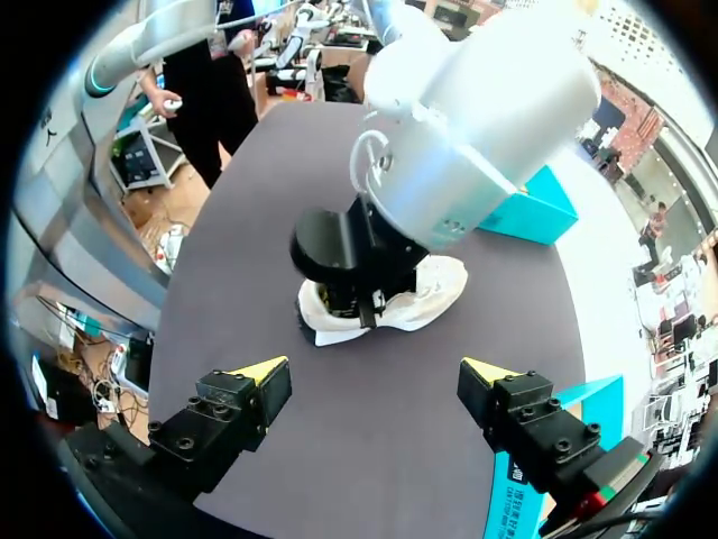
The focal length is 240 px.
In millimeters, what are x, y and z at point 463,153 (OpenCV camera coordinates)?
(50, -70, 115)

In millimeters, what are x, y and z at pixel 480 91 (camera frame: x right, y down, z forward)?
(57, -100, 90)

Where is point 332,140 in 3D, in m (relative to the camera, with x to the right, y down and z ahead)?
(-0.125, -0.393, 0.601)

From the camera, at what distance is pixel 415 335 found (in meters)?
0.387

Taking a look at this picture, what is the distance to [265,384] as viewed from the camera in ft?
0.264

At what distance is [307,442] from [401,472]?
0.503 feet

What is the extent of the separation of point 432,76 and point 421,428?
427 millimetres

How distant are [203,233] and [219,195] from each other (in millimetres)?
111

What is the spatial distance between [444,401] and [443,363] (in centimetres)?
6.7

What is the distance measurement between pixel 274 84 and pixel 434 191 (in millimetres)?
3332

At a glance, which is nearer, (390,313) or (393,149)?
(393,149)

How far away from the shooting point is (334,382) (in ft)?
1.090

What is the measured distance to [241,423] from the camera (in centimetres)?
5.8

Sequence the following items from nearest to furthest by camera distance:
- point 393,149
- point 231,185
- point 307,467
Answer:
point 393,149, point 307,467, point 231,185

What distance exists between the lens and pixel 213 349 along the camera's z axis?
31.3 cm

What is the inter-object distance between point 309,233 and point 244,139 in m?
1.080

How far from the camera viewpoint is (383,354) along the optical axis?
1.195ft

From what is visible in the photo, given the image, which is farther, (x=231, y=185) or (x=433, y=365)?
(x=231, y=185)

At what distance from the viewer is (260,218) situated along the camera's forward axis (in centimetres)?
44.2

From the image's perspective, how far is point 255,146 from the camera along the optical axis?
55.2 centimetres

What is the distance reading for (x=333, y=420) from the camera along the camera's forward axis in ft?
0.998

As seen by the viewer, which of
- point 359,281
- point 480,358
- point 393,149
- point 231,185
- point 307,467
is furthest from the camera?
point 231,185

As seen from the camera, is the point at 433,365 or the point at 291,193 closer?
the point at 433,365
